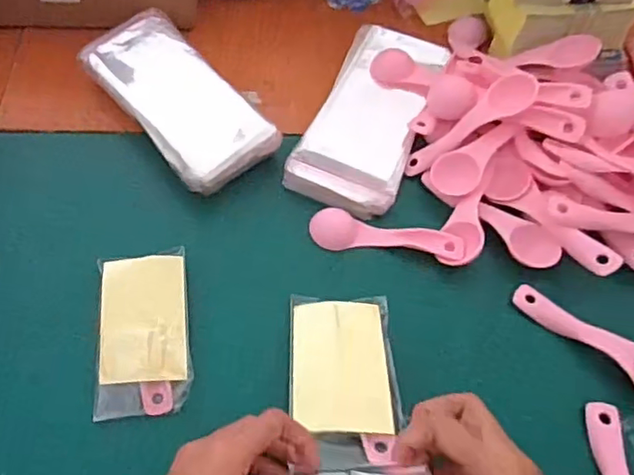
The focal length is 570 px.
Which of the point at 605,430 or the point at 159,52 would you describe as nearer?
the point at 605,430

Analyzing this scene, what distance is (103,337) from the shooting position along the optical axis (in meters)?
0.379

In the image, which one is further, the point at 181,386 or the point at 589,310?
the point at 589,310

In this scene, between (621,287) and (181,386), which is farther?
(621,287)

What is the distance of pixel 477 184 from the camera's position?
0.465 meters

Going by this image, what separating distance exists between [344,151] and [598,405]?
0.247 meters

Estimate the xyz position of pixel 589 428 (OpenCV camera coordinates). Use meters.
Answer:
(0.168, 0.121, 0.408)

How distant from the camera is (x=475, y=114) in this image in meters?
0.467

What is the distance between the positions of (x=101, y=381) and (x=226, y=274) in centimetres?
12.2

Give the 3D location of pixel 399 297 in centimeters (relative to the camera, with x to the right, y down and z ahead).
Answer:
(5.7, 4.3, 44.3)

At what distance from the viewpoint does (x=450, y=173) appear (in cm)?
47.2

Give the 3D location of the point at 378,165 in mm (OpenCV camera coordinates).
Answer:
(45, -59, 476)

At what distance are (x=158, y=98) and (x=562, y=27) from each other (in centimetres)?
33.7

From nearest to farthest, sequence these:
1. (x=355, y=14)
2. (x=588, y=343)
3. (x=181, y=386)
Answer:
(x=181, y=386), (x=588, y=343), (x=355, y=14)

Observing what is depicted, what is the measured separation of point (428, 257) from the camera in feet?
1.501

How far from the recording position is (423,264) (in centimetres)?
45.6

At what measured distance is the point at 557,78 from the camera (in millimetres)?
490

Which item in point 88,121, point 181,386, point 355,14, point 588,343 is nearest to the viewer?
point 181,386

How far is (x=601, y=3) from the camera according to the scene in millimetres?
493

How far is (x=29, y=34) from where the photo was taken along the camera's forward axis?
517mm

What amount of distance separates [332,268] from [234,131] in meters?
0.133

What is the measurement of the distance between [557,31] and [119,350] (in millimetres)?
431

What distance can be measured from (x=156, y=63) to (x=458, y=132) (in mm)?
257
